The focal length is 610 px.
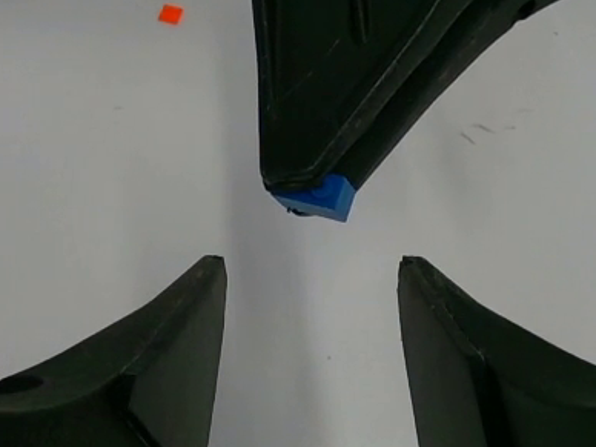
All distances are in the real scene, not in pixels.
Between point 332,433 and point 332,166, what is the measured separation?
266 mm

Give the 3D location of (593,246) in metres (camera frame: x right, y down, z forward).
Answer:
(0.209, 0.016, 0.419)

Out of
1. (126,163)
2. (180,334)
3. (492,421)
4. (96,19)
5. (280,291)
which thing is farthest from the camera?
(96,19)

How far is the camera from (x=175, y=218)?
1.342 ft

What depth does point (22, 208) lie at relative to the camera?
0.406 meters

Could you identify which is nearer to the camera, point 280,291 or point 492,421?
point 492,421

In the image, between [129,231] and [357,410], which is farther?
[129,231]

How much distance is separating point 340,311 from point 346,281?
0.066ft

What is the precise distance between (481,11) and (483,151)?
12.47 inches

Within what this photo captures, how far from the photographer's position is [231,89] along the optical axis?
17.98 inches

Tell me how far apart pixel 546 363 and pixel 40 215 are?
38.1 cm

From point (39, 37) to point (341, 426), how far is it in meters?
0.363

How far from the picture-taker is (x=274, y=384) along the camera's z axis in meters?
0.367

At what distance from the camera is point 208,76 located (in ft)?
1.513

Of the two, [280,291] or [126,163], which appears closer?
[280,291]

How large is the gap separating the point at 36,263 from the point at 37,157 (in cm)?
7.9

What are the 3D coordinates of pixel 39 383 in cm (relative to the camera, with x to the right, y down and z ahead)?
(-3.3, 2.0, 7.9)

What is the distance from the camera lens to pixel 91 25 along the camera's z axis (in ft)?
1.558

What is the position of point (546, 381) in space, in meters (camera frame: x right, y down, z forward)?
(0.031, 0.020, 0.076)

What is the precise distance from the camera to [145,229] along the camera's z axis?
40.5 centimetres

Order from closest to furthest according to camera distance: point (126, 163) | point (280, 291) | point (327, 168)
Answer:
point (327, 168) < point (280, 291) < point (126, 163)

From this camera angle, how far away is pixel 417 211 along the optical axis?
1.385ft

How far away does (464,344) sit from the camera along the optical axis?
91mm
